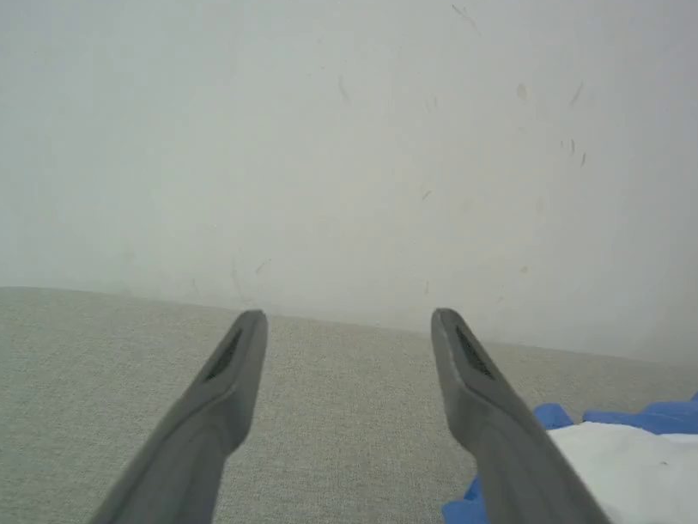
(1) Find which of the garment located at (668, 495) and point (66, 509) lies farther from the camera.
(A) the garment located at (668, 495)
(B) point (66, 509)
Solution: B
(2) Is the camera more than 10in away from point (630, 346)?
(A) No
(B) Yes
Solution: B
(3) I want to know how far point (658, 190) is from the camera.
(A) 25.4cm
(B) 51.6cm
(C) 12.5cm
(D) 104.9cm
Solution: B
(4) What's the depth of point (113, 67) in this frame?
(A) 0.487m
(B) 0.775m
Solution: A
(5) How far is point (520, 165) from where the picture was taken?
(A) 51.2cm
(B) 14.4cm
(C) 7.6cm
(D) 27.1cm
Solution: A
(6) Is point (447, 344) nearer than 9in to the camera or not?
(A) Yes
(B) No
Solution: A
